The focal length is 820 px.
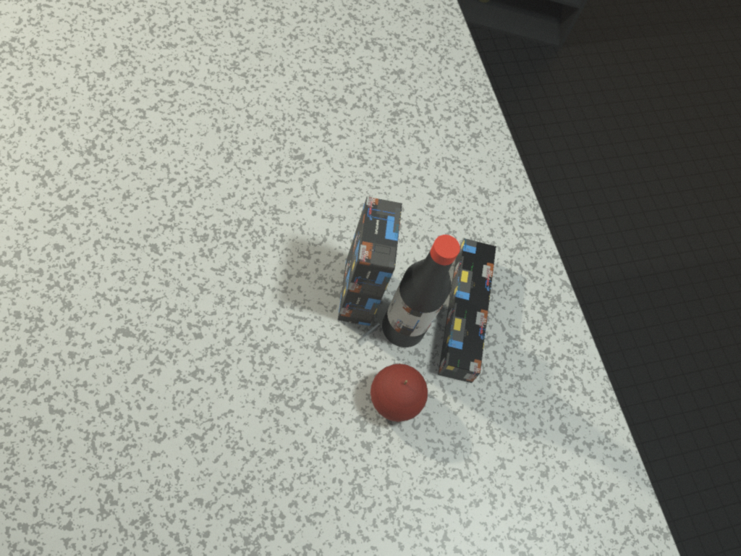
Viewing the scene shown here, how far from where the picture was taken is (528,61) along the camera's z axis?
2.534 meters

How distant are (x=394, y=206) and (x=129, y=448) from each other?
1.410ft

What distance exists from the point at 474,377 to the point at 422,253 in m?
0.201

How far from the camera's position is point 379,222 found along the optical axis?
3.218 ft

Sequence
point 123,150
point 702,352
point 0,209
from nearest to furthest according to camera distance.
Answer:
point 0,209 → point 123,150 → point 702,352

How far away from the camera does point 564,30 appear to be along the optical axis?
254.8 cm

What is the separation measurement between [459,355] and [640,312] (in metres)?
1.285

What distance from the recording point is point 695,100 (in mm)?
2586

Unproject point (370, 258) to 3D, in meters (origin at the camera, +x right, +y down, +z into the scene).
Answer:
(0.000, -0.022, 0.957)

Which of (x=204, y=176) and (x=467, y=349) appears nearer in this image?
(x=467, y=349)

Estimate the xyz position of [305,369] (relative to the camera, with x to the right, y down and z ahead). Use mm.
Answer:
(-84, 119, 1065)

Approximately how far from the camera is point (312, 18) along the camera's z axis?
52.56 inches

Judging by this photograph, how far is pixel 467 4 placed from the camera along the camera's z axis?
258.3cm

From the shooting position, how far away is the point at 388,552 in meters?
0.981

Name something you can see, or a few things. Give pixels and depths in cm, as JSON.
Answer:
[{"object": "box", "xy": [370, 260], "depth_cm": 95.5}]

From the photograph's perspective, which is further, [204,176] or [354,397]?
[204,176]

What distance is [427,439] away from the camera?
3.453 ft

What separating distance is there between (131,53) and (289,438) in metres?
0.636
